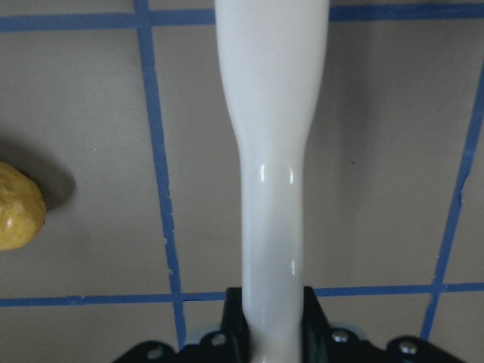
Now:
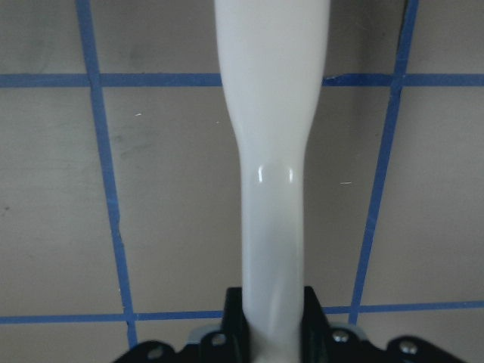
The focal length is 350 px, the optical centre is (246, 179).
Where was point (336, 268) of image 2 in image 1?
out of view
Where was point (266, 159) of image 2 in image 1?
moved
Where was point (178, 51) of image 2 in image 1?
out of view
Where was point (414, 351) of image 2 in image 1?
on the gripper
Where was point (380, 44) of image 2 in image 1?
out of view
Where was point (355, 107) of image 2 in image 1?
out of view
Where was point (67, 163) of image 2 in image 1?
[438, 108]
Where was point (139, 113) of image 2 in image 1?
out of view
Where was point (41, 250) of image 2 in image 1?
[370, 212]
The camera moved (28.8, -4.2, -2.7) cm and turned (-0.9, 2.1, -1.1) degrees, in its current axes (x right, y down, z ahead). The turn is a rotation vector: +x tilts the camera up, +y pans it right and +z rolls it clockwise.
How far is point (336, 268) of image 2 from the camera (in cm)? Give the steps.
Same point in image 1: out of view, so can't triangulate
Depth by eye ≈ 35.4 cm
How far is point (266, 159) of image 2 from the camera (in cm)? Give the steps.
Same point in image 1: it moved, so can't triangulate
Depth by eye ≈ 12.2 cm
